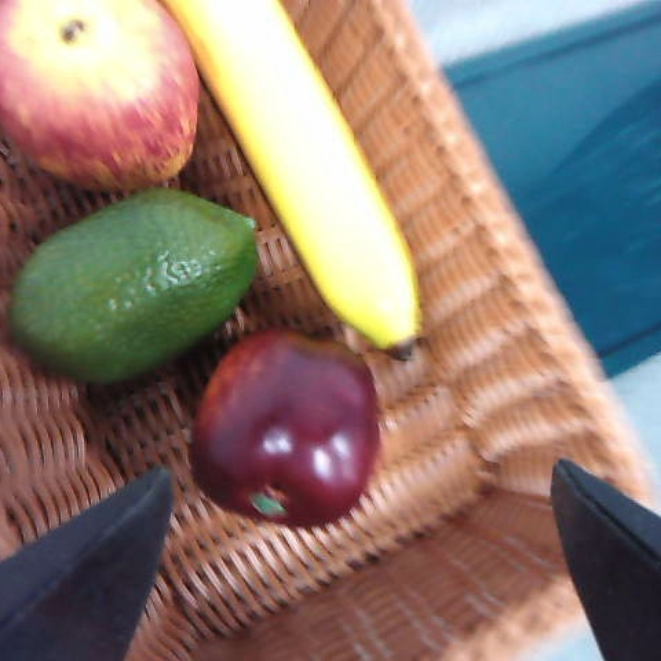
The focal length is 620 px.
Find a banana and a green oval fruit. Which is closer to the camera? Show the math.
Banana: pixel (306, 165), depth ≈ 22.8 cm
Green oval fruit: pixel (135, 282), depth ≈ 19.7 cm
Depths: 19.7 < 22.8
Closer to the camera: green oval fruit
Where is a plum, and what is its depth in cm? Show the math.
Location: (287, 428)
Edges: (264, 520), (313, 340)
Apparent span = √((313 − 264)² + (520 − 340)²) = 187 px
True span ≈ 5.9 cm
Depth = focal length × true span / apparent span = 620 × 5.9 / 187 = 19.6 cm
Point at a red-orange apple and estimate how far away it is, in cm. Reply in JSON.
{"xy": [86, 83], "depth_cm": 19.6}
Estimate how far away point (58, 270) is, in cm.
19.5
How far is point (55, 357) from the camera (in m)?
0.198
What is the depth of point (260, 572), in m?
0.235
